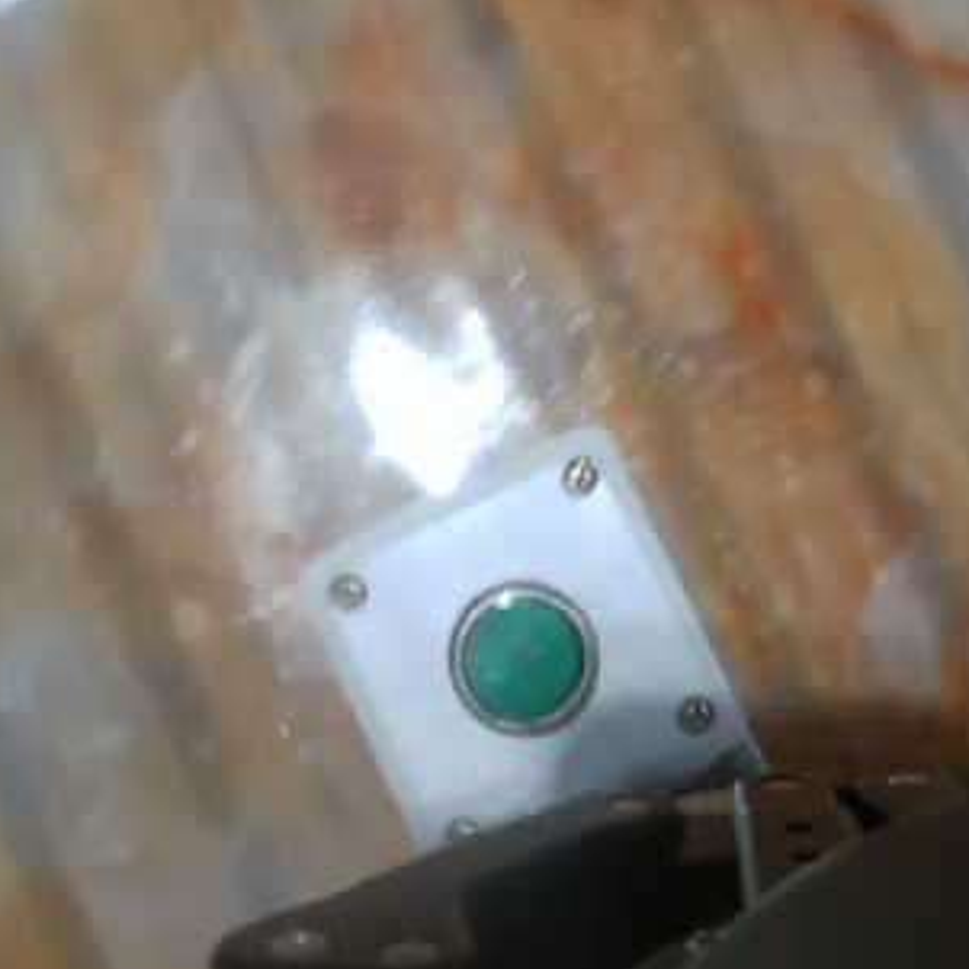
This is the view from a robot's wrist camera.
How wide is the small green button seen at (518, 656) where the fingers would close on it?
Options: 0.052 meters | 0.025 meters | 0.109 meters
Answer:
0.025 meters
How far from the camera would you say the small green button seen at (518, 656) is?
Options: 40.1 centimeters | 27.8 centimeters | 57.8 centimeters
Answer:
27.8 centimeters
